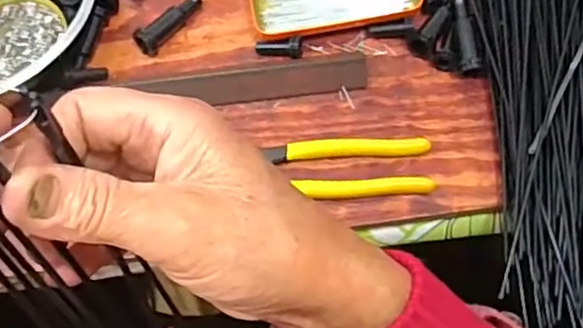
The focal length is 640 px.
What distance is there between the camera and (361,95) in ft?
1.693

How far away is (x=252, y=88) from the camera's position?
20.21 inches

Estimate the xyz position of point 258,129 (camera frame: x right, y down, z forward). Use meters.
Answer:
(-0.026, -0.030, 0.513)

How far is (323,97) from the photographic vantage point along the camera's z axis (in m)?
0.518

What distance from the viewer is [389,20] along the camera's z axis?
531mm

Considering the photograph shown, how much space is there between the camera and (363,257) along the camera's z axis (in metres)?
0.247

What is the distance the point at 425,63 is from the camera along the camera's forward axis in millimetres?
527

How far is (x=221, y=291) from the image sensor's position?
0.737 feet

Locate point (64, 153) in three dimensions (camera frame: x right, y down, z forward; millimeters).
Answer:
(-80, -4, 225)

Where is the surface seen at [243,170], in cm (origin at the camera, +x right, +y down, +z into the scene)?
(-1.7, 0.1, 23.3)

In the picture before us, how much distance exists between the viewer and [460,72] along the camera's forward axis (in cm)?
51.6

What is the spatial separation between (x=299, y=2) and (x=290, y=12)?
0.54 inches

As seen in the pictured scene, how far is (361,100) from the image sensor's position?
1.690ft

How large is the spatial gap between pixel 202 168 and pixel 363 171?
0.280 meters

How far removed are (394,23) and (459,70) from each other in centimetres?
6.9
